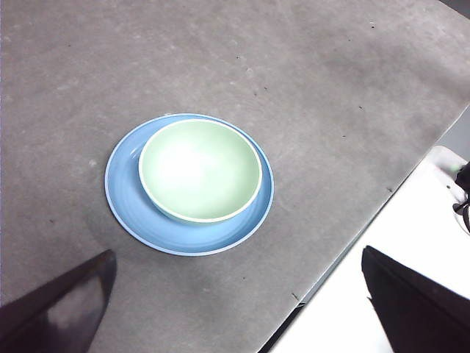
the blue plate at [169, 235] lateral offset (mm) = left: 82
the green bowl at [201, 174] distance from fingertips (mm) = 316
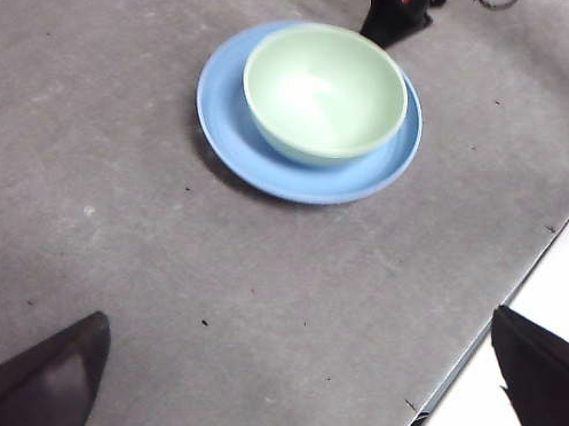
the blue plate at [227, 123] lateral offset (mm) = left: 71
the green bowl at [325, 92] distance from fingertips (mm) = 409
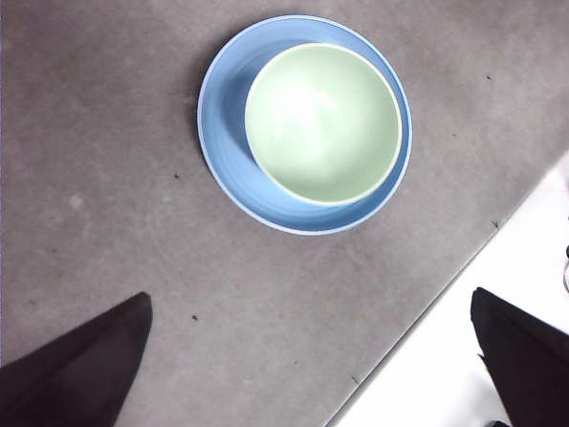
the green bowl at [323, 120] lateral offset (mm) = right: 9
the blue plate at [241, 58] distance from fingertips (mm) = 318
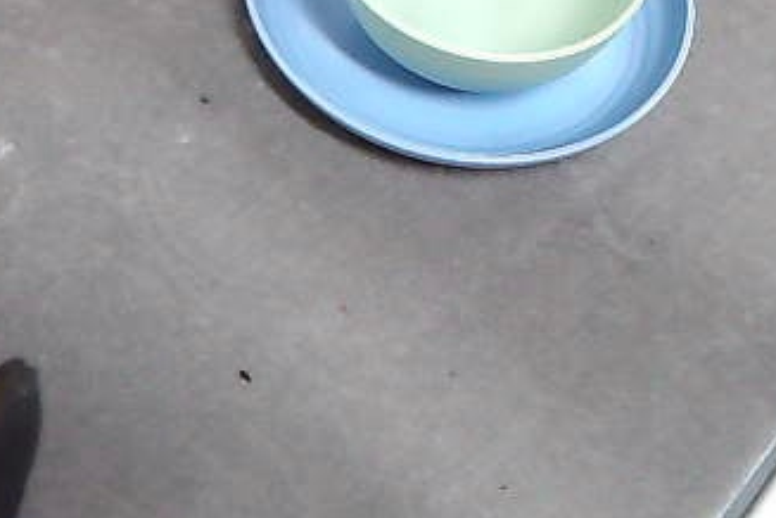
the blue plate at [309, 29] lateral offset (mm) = left: 58
